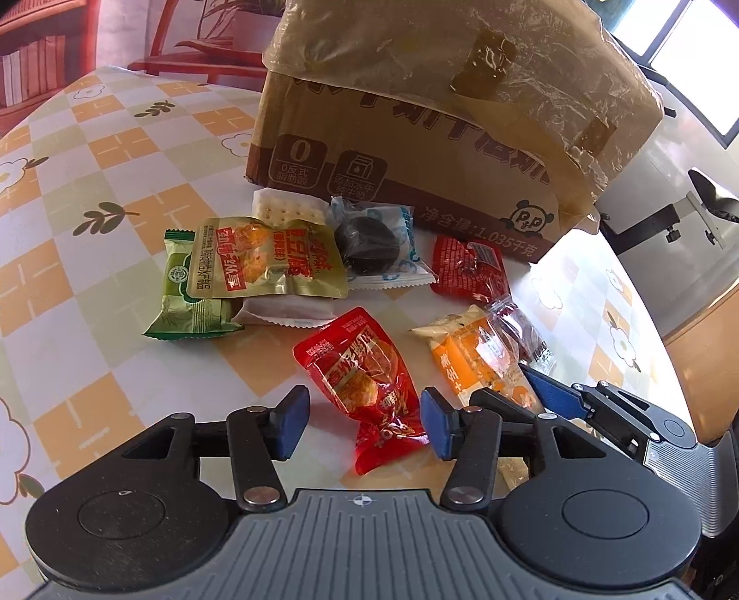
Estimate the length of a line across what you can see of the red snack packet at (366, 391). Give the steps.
True size ≈ 7.2 cm
Endpoints: (330, 323), (401, 456)
Size in pixels = √((401 − 330)² + (456 − 323)²) = 151 px
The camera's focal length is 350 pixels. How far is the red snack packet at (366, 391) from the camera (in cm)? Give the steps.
Depth = focal length × true size / size in pixels = 350 × 7.2 / 151 = 16.7 cm
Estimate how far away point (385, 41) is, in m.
0.153
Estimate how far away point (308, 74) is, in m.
0.168
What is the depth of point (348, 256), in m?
0.214
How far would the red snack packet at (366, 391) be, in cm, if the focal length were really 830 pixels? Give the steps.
Depth = focal length × true size / size in pixels = 830 × 7.2 / 151 = 39.6 cm
